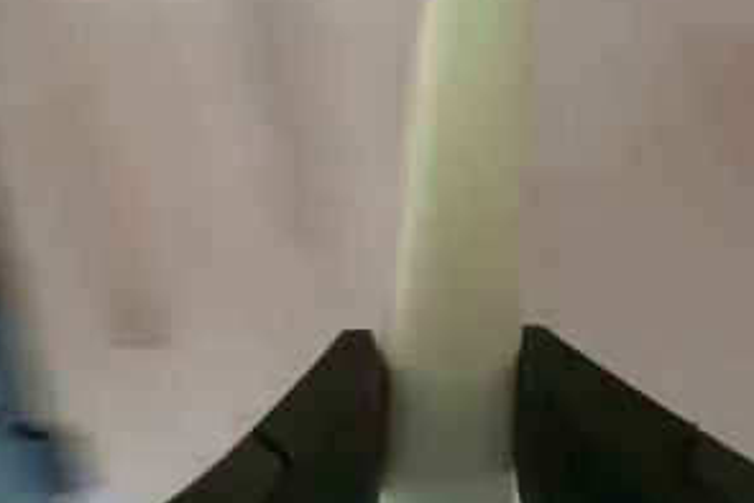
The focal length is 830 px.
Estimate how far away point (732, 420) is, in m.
0.172
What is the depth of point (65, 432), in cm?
34.1
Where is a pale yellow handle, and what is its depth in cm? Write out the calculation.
Pixel: (453, 315)
Edges: (398, 278), (520, 284)
Size in pixels = sqrt((520 - 398)^2 + (284 - 278)^2) = 122 px
Physical size: about 1.4 cm
Depth = focal length * physical size / size in pixels = 830 * 1.4 / 122 = 9.5 cm
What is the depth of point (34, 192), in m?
0.311
